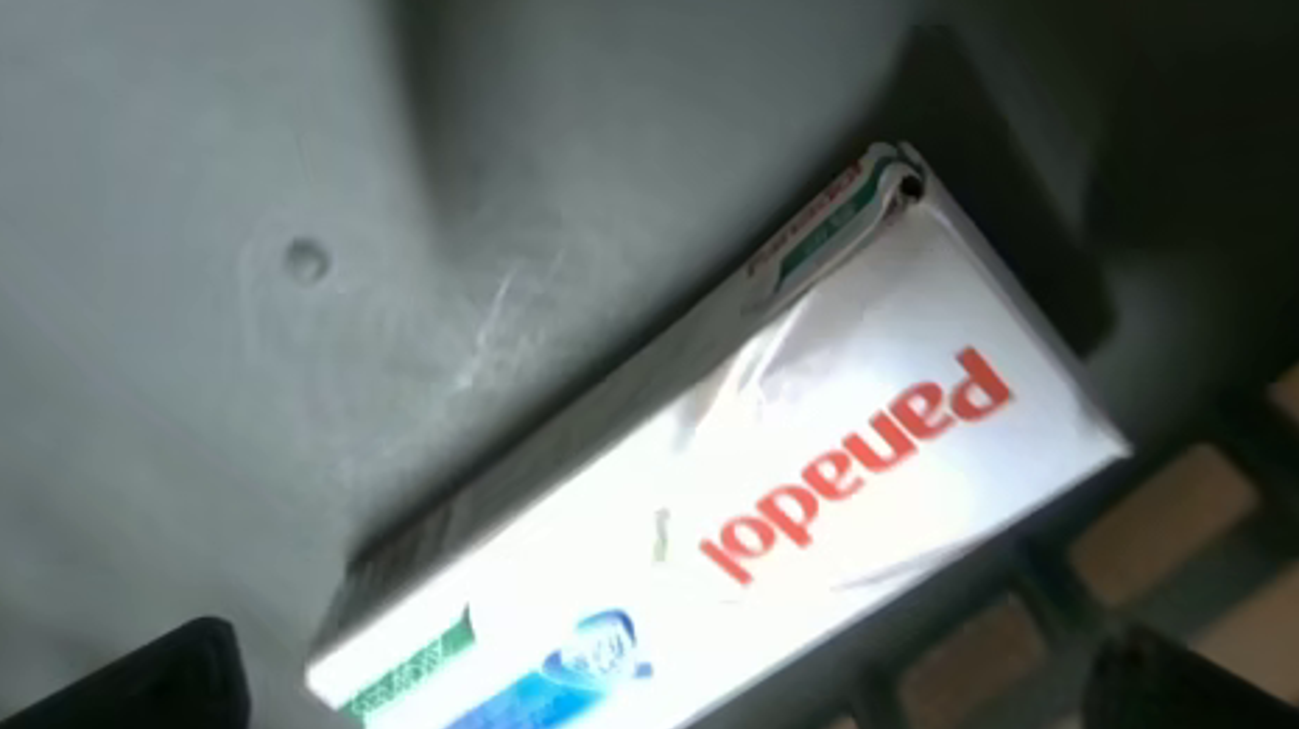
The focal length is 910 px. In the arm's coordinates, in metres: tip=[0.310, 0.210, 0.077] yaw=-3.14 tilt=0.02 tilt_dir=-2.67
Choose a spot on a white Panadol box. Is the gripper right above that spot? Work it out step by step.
White Panadol box: at (733, 518)
Spot straight below the gripper: (647, 477)
Gap right in the picture: about 0.012 m
Gap up in the picture: about -0.006 m
Picture right, in the arm's axes = (cos(yaw), sin(yaw)) = (cos(-3.14), sin(-3.14)) = (-1.000, -0.002)
Picture up, in the arm's axes = (-sin(yaw), cos(yaw)) = (0.002, -1.000)
Move = gap right * picture right + gap up * picture up = 0.012 * (-1.000, -0.002) + (-0.006) * (0.002, -1.000) = (-0.012, 0.006) m
New position = tip + move = (0.310, 0.210) + (-0.012, 0.006) = (0.298, 0.216) m
Distance to move = sqrt((-0.012)^2 + 0.006^2) = 0.013 m
Lined up (within 0.02 m)? 0.013 < 0.02, so yes
